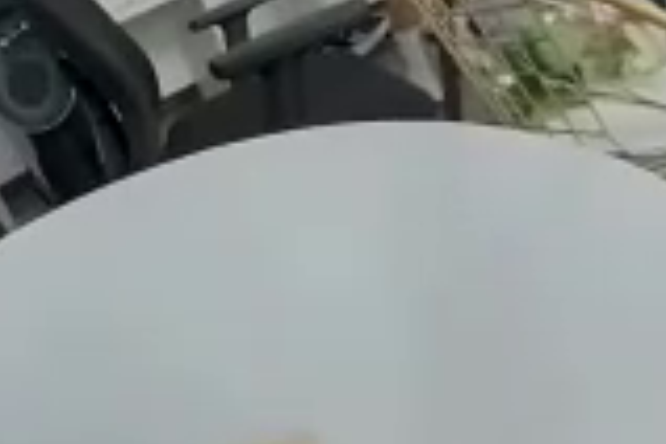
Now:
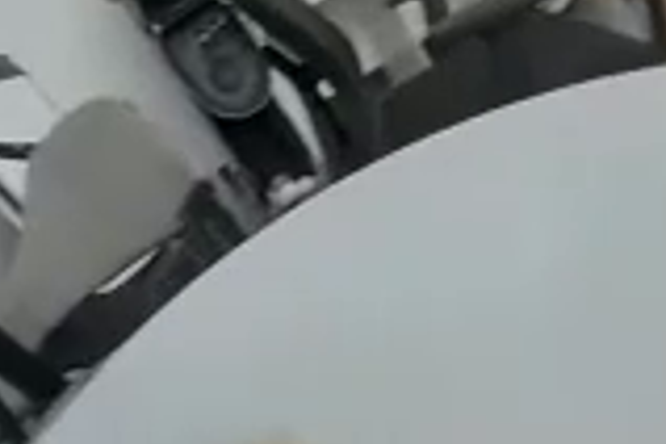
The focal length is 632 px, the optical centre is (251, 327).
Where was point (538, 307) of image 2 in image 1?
[178, 337]
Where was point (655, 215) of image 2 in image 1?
[293, 259]
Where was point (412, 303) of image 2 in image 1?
[83, 327]
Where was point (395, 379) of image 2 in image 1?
[55, 397]
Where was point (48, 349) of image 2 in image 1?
out of view
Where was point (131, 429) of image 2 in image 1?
out of view
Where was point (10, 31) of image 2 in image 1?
out of view
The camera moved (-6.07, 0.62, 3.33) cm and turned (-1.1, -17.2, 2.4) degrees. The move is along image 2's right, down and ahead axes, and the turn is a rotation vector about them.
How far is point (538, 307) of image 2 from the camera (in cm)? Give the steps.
Same point in image 1: (178, 337)
Lens distortion: too large to triangulate
Depth ≈ 23.3 cm
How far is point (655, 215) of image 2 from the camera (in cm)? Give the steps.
Same point in image 1: (293, 259)
Lens distortion: too large to triangulate
Depth ≈ 22.1 cm
